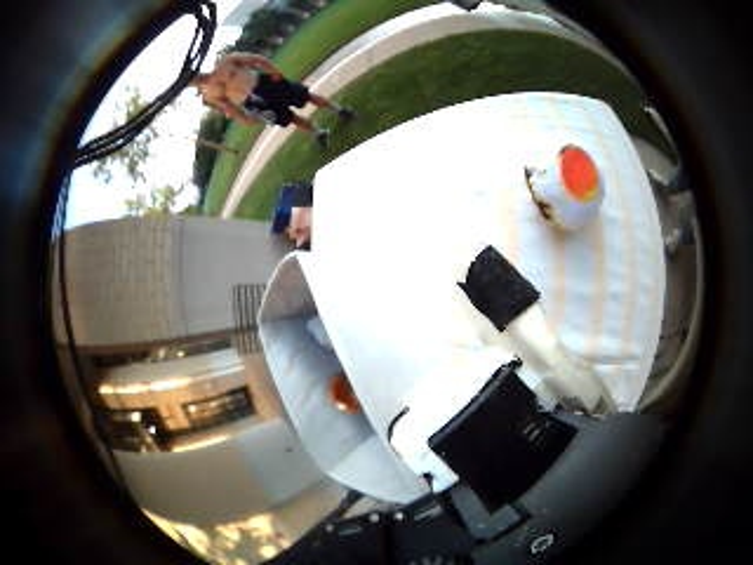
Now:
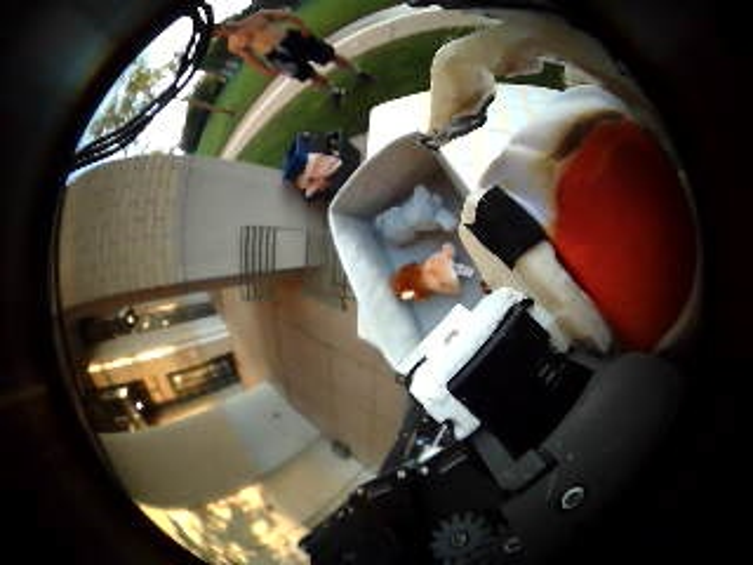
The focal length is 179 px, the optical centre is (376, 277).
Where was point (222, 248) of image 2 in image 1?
[219, 305]
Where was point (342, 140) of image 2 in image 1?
hidden
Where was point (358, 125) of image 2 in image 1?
hidden
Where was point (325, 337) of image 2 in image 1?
hidden
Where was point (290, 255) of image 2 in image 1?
hidden
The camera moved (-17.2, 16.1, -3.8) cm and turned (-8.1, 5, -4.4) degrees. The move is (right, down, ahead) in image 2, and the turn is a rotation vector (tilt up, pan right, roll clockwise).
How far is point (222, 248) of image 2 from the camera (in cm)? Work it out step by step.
Same point in image 1: (219, 305)
Lens distortion: too large to triangulate
Estimated depth ≈ 92.8 cm
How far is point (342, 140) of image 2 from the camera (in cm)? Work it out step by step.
Same point in image 1: hidden, so can't triangulate
Estimated depth ≈ 111.4 cm
